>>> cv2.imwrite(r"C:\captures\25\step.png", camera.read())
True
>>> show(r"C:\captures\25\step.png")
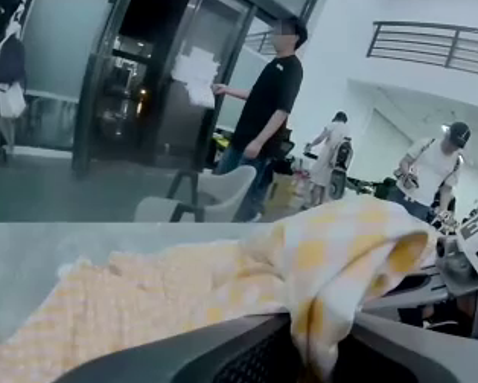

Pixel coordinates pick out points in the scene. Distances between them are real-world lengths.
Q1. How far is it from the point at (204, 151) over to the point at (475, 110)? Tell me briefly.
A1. About 3.91 m apart.

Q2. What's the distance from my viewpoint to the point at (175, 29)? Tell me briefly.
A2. About 2.50 m from the camera.

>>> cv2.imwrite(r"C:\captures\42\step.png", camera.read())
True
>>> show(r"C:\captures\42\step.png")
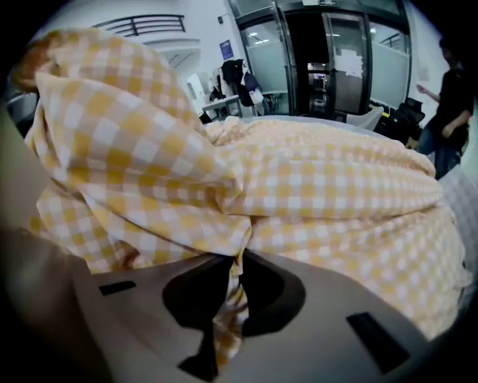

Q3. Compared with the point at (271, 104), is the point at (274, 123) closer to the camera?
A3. yes

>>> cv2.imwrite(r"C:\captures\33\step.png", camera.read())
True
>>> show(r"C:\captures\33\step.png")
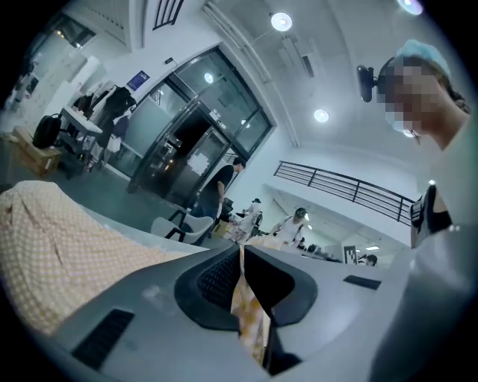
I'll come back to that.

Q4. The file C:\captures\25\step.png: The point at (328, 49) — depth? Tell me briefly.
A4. 3.09 m or so.

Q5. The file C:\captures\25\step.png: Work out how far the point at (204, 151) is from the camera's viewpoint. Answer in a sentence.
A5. That's 3.36 m.

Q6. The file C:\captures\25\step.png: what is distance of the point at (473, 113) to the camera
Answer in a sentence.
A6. I'd estimate 2.08 m.

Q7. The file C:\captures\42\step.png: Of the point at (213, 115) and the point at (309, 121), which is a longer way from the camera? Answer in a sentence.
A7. That's the point at (213, 115).

